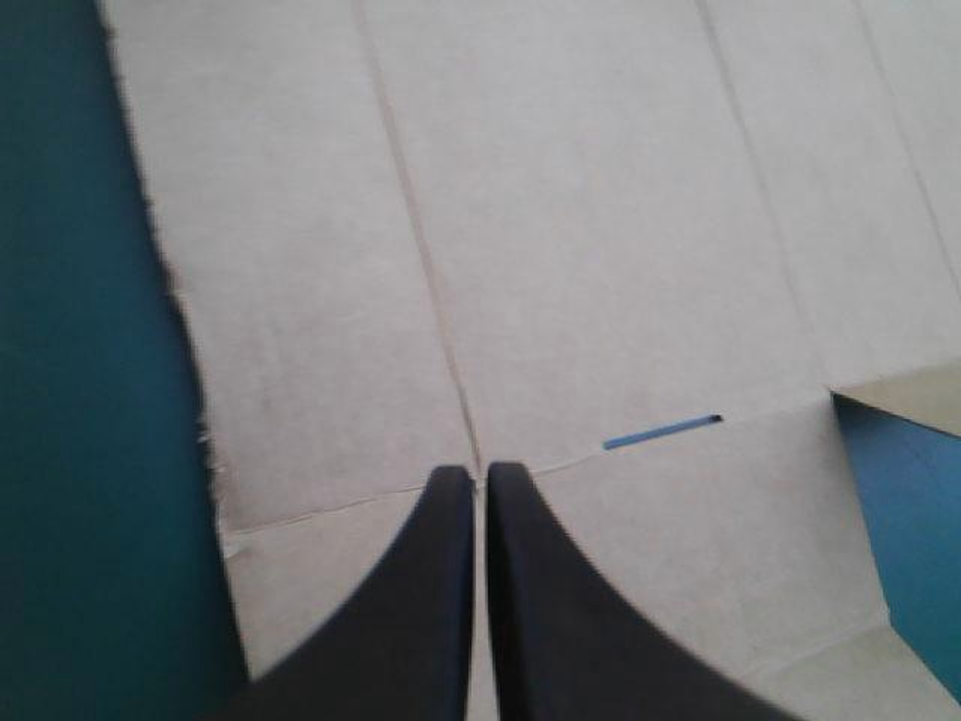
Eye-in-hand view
The box at (x=601, y=227) - right of the hand or not? (Y/N)
Y
Does the TCP fall short of the box at (x=601, y=227) after 4 in along its heading? (Y/N)
Y
